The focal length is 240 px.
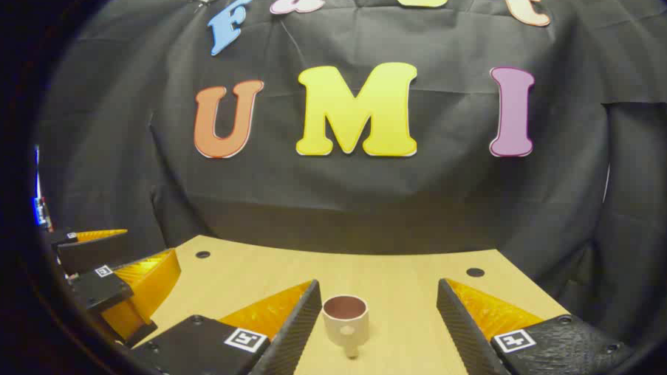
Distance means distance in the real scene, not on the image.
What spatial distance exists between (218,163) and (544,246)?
3.847ft

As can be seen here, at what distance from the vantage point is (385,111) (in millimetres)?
619

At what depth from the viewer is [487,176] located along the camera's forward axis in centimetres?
57.4

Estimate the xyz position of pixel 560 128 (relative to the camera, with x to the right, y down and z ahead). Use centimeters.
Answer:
(68.6, -21.2, 46.0)

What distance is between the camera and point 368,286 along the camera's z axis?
53.1 cm

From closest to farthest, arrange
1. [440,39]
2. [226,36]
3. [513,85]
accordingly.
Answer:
[513,85] → [440,39] → [226,36]

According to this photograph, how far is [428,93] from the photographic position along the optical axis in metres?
0.58

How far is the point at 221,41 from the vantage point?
708 millimetres

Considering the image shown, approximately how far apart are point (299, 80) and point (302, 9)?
1.143 ft

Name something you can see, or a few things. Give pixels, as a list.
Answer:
- cup (346, 318)

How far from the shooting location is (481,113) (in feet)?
1.76

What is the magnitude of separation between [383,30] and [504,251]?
0.91 metres

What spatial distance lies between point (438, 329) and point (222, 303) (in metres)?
0.46

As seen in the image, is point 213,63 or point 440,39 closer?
point 440,39

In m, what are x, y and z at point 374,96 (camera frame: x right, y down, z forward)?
(0.107, -0.292, 0.619)

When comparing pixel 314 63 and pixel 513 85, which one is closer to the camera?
pixel 513 85

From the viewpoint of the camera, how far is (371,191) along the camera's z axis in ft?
2.20

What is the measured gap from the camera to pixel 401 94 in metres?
0.60
